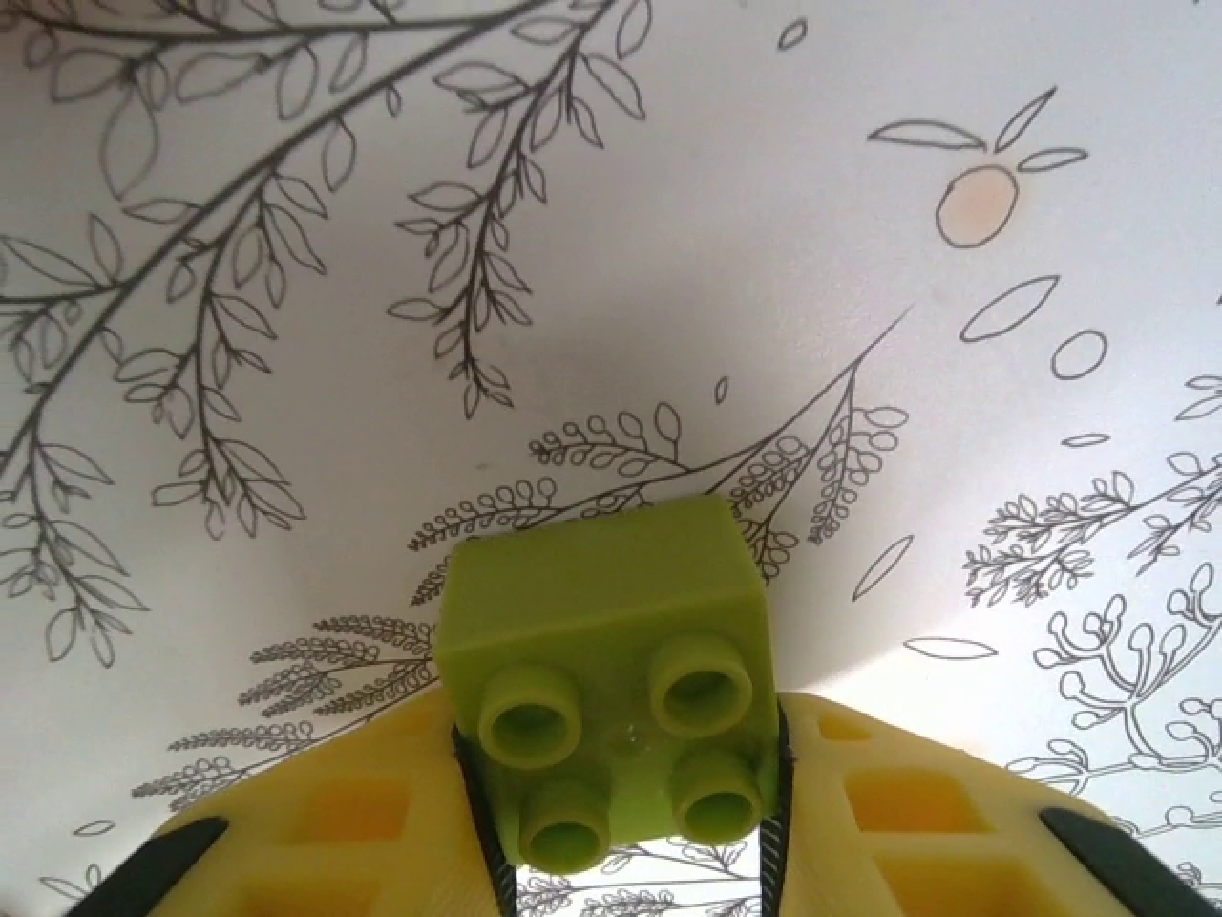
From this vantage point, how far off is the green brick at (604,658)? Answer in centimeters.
7.4 cm, roughly.
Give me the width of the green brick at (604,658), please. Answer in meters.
I'd put it at 0.032 m.
